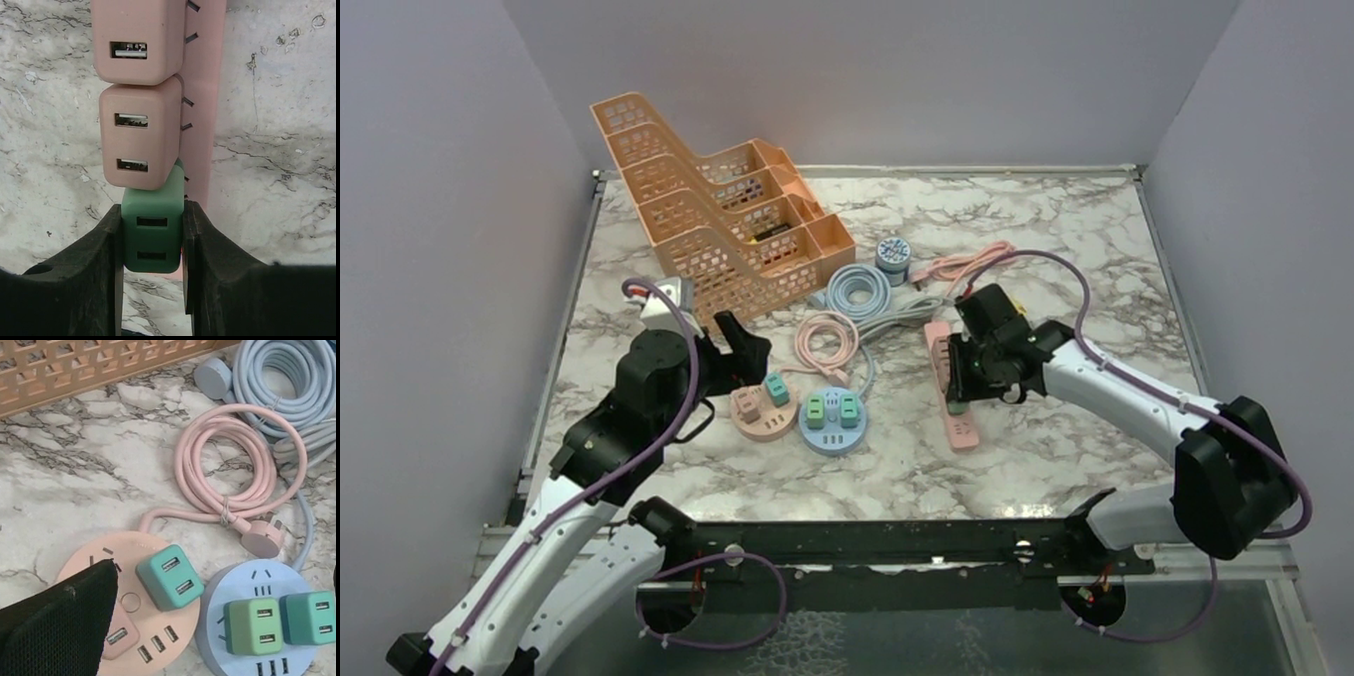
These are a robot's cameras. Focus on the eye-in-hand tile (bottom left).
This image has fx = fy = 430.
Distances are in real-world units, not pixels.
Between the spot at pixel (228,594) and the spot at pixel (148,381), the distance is 21 cm.
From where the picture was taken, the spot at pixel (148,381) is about 41 cm away.
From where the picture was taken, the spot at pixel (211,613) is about 34 cm away.
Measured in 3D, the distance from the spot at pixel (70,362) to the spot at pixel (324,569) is 29 cm.
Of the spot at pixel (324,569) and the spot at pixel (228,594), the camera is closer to the spot at pixel (228,594).
